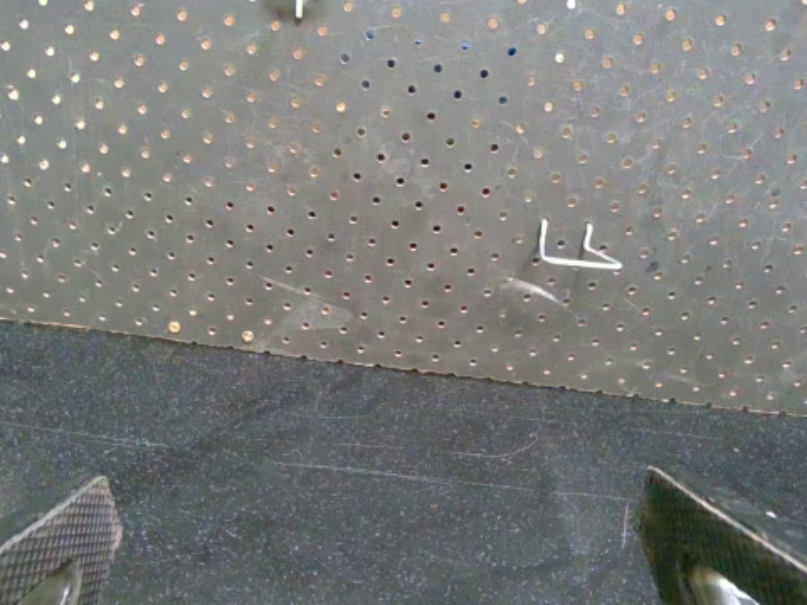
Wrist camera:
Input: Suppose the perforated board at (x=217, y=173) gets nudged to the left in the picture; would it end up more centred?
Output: no
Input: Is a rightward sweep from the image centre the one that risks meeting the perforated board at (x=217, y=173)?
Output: no
